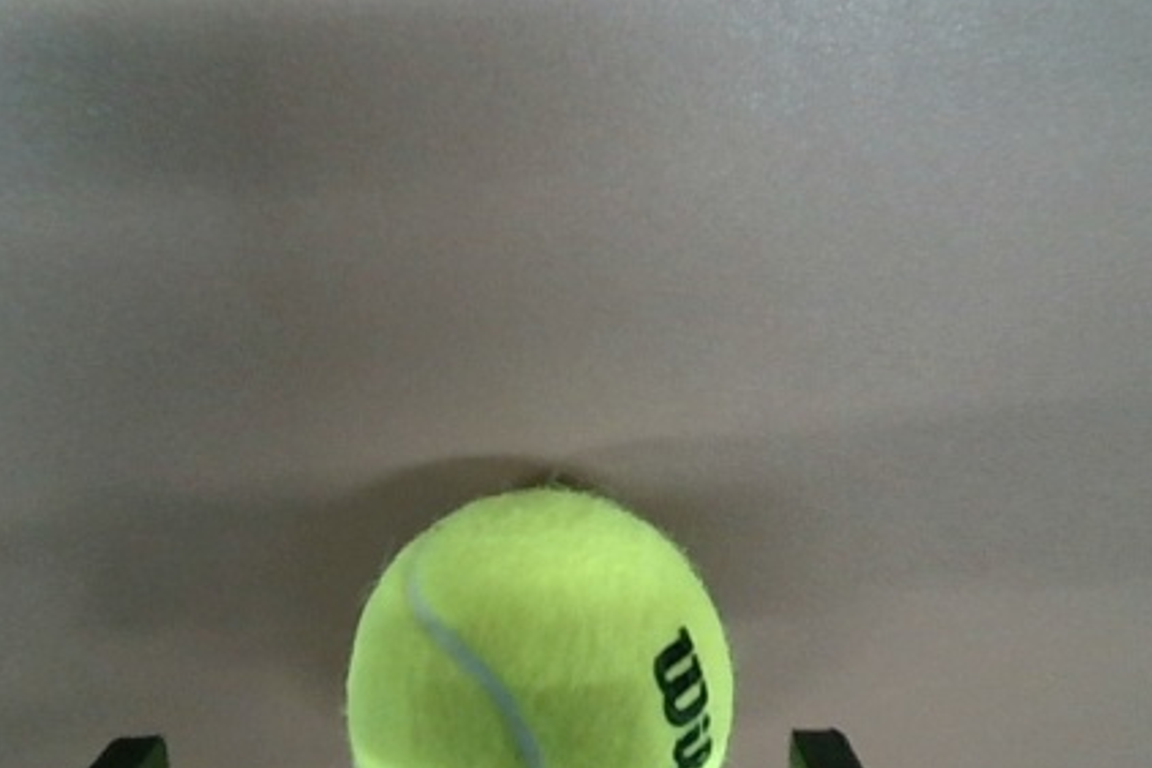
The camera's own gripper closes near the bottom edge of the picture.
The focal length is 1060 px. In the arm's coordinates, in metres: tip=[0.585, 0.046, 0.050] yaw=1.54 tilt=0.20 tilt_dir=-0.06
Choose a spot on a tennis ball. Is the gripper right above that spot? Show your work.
Tennis ball: at (540, 665)
Going straight down, the gripper lands at: (481, 755)
Offset right in the picture ≈ 0.009 m
Offset up in the picture ≈ 0.017 m
Picture right, in the arm's axes = (cos(yaw), sin(yaw)) = (cos(1.54), sin(1.54)) = (0.031, 1.000)
Picture up, in the arm's axes = (-sin(yaw), cos(yaw)) = (-1.000, 0.031)
Move = offset right × picture right + offset up × picture up = 0.009 × (0.031, 1.000) + 0.017 × (-1.000, 0.031) = (-0.017, 0.010) m
Goal = tip + move = (0.585, 0.046) + (-0.017, 0.010) = (0.568, 0.056) m
Length of the move = √((-0.017)² + 0.010²) = 0.01972 m
Lined up (within 0.02 m)? 0.01972 < 0.02, so yes
